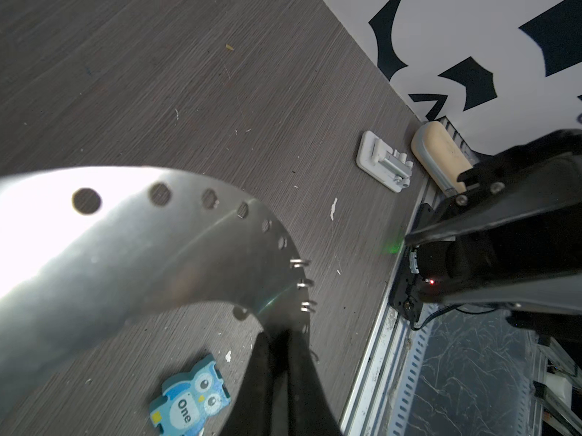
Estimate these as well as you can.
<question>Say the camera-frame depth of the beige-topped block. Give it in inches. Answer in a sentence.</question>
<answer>The camera depth at the beige-topped block is 18.1 inches.</answer>
